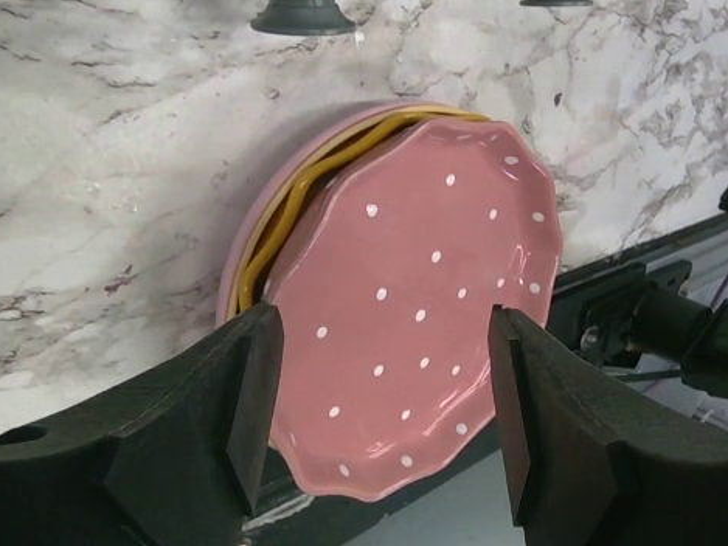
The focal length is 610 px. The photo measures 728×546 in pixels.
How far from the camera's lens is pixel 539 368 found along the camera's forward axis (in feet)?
0.323

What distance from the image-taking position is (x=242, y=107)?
0.264m

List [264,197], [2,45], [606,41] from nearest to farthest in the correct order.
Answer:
[2,45] < [264,197] < [606,41]

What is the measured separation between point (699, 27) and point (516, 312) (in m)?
0.473

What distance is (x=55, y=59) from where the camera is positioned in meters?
0.215

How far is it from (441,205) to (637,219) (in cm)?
31.6

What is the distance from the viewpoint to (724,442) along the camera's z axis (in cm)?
6.5

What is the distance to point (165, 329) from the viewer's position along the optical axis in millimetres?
282

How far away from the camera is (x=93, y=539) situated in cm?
6.5

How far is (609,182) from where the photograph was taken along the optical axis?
0.474m

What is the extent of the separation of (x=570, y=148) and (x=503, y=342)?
0.337 meters

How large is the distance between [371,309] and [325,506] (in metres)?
0.172

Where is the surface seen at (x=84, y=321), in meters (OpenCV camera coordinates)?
(-0.113, 0.020, 0.258)

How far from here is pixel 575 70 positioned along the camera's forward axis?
0.396m

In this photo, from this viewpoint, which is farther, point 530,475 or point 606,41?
point 606,41

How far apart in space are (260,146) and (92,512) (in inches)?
8.93

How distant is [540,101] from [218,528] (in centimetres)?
34.9

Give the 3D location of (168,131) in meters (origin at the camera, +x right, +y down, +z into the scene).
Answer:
(-0.078, -0.057, 0.248)

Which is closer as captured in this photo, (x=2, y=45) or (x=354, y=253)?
(x=2, y=45)

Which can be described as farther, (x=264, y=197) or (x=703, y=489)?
(x=264, y=197)

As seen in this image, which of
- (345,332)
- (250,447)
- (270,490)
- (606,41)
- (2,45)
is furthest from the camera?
(606,41)

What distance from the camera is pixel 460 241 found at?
0.309 metres

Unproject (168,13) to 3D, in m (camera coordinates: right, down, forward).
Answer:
(-0.074, -0.099, 0.231)
